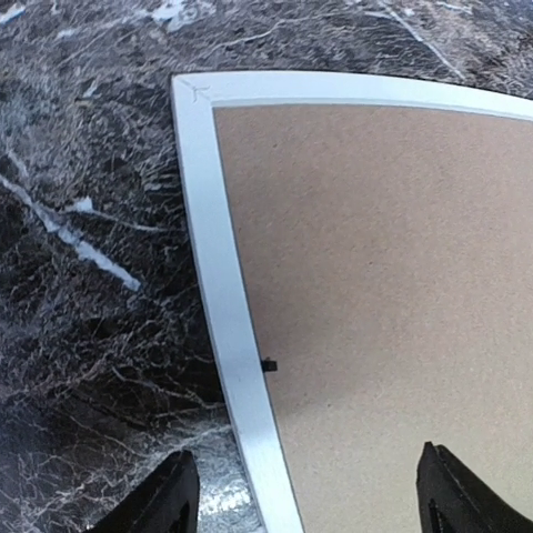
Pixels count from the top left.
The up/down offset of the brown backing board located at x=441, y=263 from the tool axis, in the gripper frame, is 0.5 inches up.
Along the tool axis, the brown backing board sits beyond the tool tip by 4.4 inches.
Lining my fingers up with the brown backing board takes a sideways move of 2.8 inches right.
